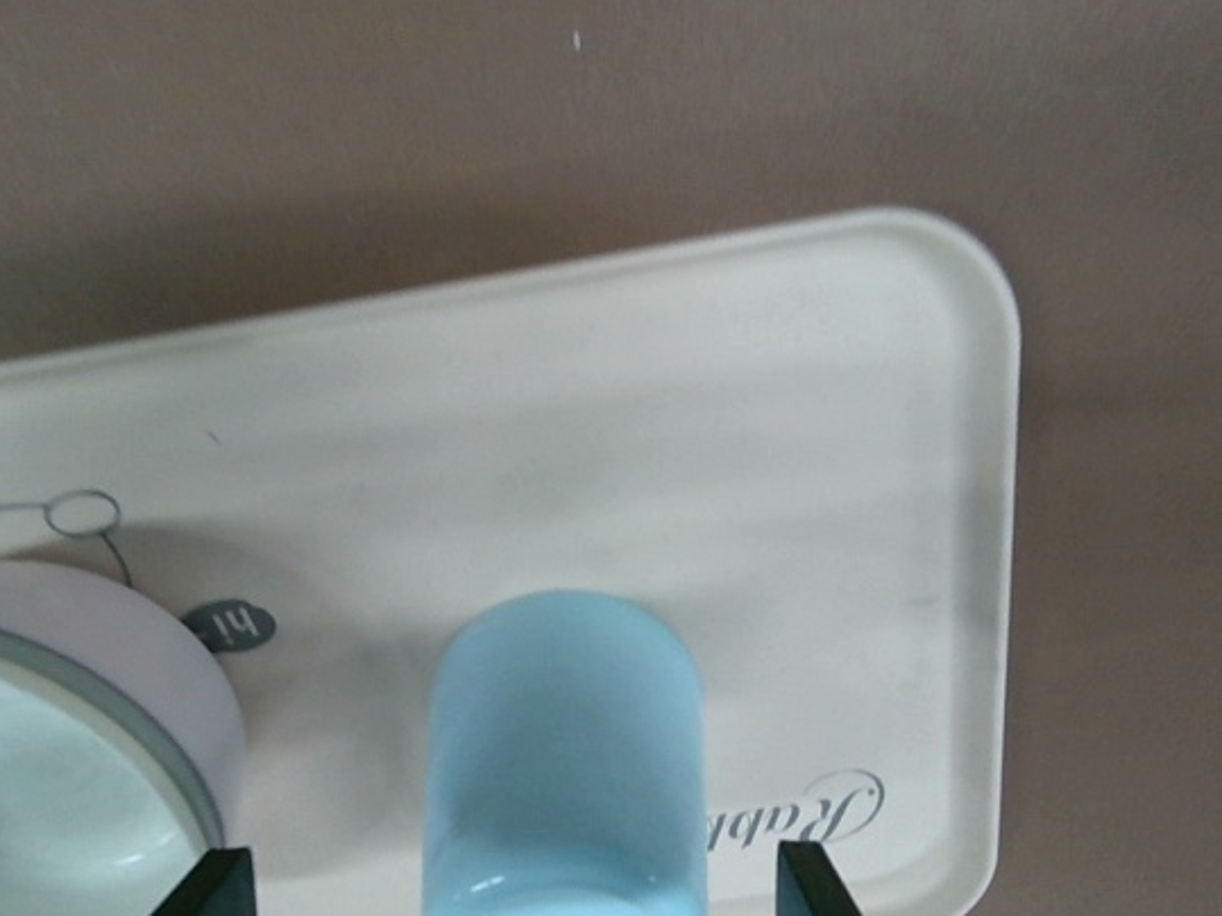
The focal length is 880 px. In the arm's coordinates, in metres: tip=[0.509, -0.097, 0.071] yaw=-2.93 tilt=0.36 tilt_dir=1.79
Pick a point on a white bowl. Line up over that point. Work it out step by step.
White bowl: pixel (37, 733)
Going straight down, the gripper lands at: (521, 858)
Offset right in the image ≈ -0.128 m
Offset up in the image ≈ -0.015 m, after correcting for the viewing angle (in raw pixels, the point is above the landing spot)
Image right, in the arm's axes = (cos(yaw), sin(yaw)) = (cos(-2.93), sin(-2.93)) = (-0.978, -0.210)
Image up, in the arm's axes = (-sin(yaw), cos(yaw)) = (0.210, -0.978)
Move = offset right × image right + offset up × image up = -0.128 × (-0.978, -0.210) + (-0.015) × (0.210, -0.978) = (0.122, 0.042) m
Target = tip + move = (0.509, -0.097) + (0.122, 0.042) = (0.631, -0.055) m
Distance to move = √(0.122² + 0.042²) = 0.129 m
Already lined up (within 0.02 m)? 0.129 ≥ 0.02, so no
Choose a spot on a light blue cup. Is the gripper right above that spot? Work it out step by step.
Light blue cup: pixel (565, 824)
Going straight down, the gripper lands at: (521, 858)
Offset right in the image ≈ 0.009 m
Offset up in the image ≈ 0.007 m
Image right, in the arm's axes = (cos(yaw), sin(yaw)) = (cos(-2.93), sin(-2.93)) = (-0.978, -0.210)
Image up, in the arm's axes = (-sin(yaw), cos(yaw)) = (0.210, -0.978)
Move = offset right × image right + offset up × image up = 0.009 × (-0.978, -0.210) + 0.007 × (0.210, -0.978) = (-0.007, -0.009) m
Target = tip + move = (0.509, -0.097) + (-0.007, -0.009) = (0.502, -0.106) m
Distance to move = √((-0.007)² + (-0.009)²) = 0.011 m
Lined up (within 0.02 m)? 0.011 < 0.02, so yes
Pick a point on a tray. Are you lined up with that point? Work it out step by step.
Tray: pixel (796, 475)
Going straight down, the gripper lands at: (521, 858)
Offset right in the image ≈ 0.066 m
Offset up in the image ≈ 0.045 m
Image right, in the arm's axes = (cos(yaw), sin(yaw)) = (cos(-2.93), sin(-2.93)) = (-0.978, -0.210)
Image up, in the arm's axes = (-sin(yaw), cos(yaw)) = (0.210, -0.978)
Move = offset right × image right + offset up × image up = 0.066 × (-0.978, -0.210) + 0.045 × (0.210, -0.978) = (-0.055, -0.058) m
Target = tip + move = (0.509, -0.097) + (-0.055, -0.058) = (0.454, -0.155) m
Distance to move = √((-0.055)² + (-0.058)²) = 0.080 m
Lined up (within 0.02 m)? 0.080 ≥ 0.02, so no
